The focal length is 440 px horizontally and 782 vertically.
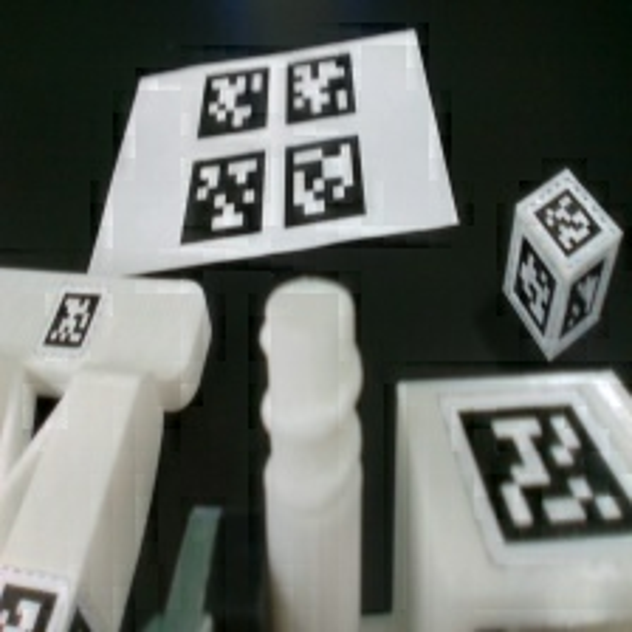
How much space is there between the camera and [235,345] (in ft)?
0.73

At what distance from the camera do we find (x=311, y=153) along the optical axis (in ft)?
0.94

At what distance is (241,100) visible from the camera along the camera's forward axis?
323 mm

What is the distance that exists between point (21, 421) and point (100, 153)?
0.482 feet

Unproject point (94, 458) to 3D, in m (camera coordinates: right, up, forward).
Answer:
(-0.083, -0.031, 0.165)

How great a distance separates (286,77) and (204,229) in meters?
0.10

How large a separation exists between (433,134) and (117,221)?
200 mm

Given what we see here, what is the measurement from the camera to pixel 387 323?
0.724 ft

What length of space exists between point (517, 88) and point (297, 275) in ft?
0.56

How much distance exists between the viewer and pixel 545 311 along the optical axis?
199 mm

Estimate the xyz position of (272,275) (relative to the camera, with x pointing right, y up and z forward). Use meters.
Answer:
(-0.026, 0.011, 0.243)

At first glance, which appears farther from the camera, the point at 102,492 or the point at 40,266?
the point at 40,266

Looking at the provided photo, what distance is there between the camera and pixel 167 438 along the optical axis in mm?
204

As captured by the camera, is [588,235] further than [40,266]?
No

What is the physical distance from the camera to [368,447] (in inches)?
7.59

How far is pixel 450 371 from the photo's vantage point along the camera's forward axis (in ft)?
0.68

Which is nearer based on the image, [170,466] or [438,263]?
[170,466]
